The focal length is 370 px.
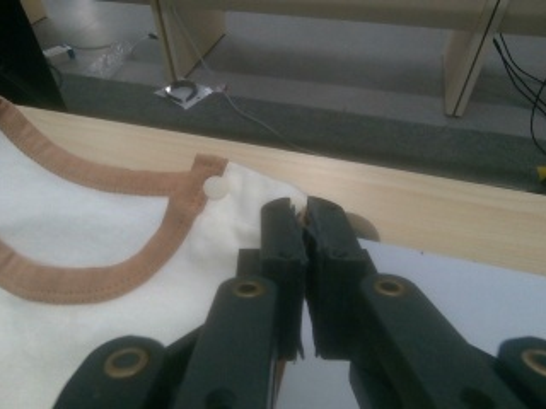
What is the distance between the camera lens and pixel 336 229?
0.292 ft

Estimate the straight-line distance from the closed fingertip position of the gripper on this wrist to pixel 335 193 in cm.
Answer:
19.3

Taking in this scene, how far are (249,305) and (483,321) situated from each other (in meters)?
0.188

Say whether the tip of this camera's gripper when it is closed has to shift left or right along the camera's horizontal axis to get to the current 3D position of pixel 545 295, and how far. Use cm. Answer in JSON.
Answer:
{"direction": "right", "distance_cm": 14.8}

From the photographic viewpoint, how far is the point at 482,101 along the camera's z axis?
155.3 centimetres

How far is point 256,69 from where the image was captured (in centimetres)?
178.3

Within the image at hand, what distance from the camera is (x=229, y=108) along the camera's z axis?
155.5cm

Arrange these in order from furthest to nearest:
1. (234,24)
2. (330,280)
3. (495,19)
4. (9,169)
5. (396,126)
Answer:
(234,24), (396,126), (495,19), (9,169), (330,280)

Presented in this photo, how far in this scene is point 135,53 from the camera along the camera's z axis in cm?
192.0

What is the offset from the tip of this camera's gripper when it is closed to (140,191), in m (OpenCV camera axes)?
(-0.061, -0.012, 0.040)

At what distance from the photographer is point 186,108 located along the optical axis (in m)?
1.558

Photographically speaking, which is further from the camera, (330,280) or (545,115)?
(545,115)

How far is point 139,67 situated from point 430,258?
1895 mm

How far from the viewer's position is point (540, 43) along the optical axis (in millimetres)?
1855

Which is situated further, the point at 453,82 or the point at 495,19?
the point at 453,82

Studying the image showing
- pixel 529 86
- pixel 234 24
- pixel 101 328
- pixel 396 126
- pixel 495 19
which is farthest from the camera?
pixel 234 24

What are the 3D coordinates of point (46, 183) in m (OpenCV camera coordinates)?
(-0.098, -0.009, 0.158)

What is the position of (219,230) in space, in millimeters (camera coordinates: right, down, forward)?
(-17, 8, 118)

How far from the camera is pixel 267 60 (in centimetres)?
184.4

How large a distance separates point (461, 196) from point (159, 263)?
256mm

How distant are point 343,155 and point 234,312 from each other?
131.3 cm

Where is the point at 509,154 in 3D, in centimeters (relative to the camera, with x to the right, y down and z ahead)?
(83.7, -17.8, 132.2)

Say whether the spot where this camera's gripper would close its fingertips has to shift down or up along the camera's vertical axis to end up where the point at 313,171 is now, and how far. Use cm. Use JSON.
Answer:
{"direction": "up", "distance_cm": 3.5}

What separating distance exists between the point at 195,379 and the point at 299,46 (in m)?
2.082

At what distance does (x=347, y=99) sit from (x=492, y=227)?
140.2 cm

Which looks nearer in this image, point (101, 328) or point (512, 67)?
point (101, 328)

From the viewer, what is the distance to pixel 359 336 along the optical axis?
7.4 centimetres
